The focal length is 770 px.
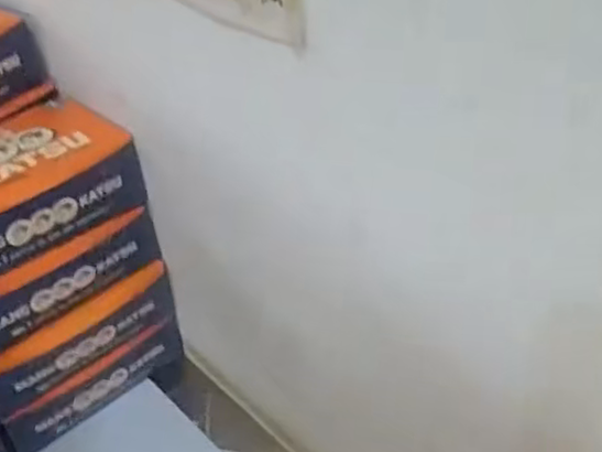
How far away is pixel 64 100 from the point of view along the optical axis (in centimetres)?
64.7

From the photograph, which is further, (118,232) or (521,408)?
(118,232)

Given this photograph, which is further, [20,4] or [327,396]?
[20,4]

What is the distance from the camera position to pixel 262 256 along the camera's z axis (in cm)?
55.5

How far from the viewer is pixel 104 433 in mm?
672

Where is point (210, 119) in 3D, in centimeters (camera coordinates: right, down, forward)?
(-6.6, -7.7, 55.8)

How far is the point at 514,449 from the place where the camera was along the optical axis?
401 mm

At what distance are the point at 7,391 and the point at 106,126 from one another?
0.226m

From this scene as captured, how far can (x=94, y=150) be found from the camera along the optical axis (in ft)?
1.886

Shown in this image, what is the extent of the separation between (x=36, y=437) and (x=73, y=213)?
22.0 centimetres

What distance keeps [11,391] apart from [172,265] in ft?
0.541

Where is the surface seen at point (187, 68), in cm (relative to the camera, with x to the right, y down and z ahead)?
(-8.3, -11.4, 55.9)

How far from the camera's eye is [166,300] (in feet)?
2.244

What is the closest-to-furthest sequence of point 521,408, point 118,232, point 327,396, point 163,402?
point 521,408 < point 327,396 < point 118,232 < point 163,402

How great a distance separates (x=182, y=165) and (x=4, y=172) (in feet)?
0.428

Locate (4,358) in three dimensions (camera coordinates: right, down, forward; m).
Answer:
(-0.231, 0.103, 0.591)

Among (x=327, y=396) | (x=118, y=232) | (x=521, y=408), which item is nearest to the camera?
(x=521, y=408)

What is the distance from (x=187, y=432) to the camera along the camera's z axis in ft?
2.196

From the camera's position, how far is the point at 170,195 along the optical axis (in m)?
0.616

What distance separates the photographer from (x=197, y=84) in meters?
0.557

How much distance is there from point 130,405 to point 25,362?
0.393ft

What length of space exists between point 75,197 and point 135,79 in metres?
0.104

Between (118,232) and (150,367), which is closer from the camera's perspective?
(118,232)
